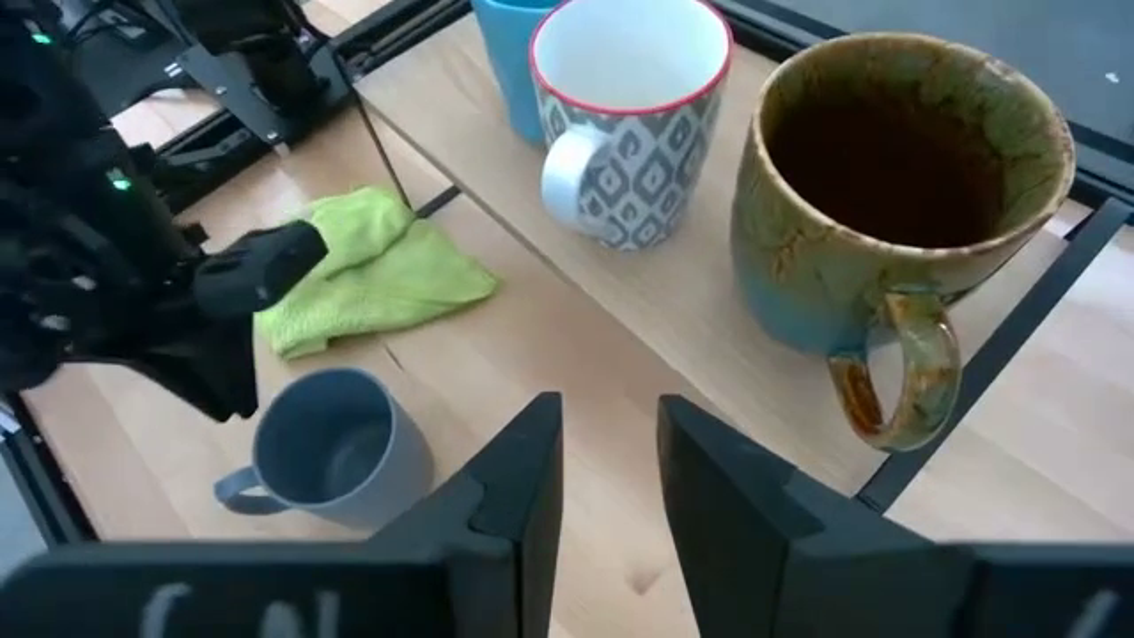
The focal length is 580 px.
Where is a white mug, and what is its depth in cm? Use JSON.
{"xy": [631, 55], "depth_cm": 23.1}
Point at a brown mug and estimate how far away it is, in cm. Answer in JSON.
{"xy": [904, 179], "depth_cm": 23.1}
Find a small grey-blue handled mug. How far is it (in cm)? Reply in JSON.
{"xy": [341, 466], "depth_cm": 41.4}
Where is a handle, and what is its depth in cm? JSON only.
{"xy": [931, 353], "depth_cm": 16.5}
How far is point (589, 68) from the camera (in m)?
0.232
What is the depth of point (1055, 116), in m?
0.178
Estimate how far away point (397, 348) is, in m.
0.461
